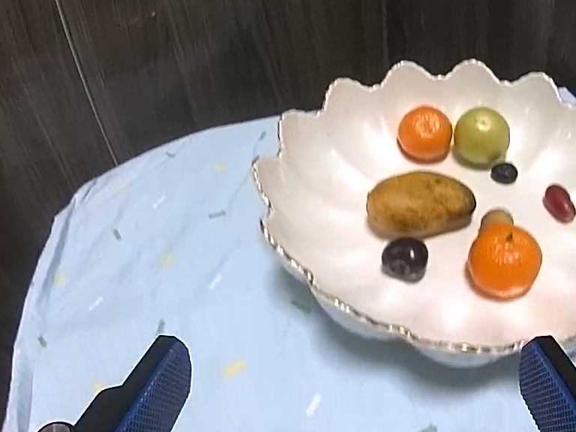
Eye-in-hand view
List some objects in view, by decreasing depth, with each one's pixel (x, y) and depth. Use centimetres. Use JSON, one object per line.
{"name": "orange tangerine", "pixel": [424, 133], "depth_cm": 37.0}
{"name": "green round fruit", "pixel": [481, 135], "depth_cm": 35.8}
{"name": "red grape", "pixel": [557, 200], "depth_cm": 32.7}
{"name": "brown potato", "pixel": [417, 203], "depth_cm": 30.8}
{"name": "dark purple plum", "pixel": [405, 259], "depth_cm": 29.0}
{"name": "orange tangerine", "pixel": [505, 261], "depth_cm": 26.9}

